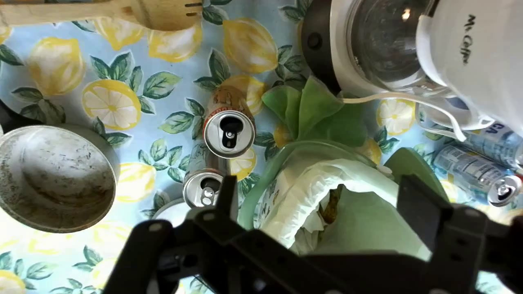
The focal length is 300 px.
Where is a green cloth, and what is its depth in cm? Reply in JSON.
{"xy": [318, 117], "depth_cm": 43.8}
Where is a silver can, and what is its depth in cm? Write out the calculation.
Location: (489, 182)
Endpoints: (467, 194), (486, 158)
Apparent size = √((486 - 467)² + (194 - 158)²) = 41 px
Real size ≈ 6.2 cm
Distance = focal length · real size / apparent size = 300 · 6.2 / 41 = 45.4 cm
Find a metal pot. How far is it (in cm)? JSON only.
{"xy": [59, 160], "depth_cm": 45.5}
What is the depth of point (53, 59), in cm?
40.4
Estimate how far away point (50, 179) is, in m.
0.46
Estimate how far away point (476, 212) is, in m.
0.12
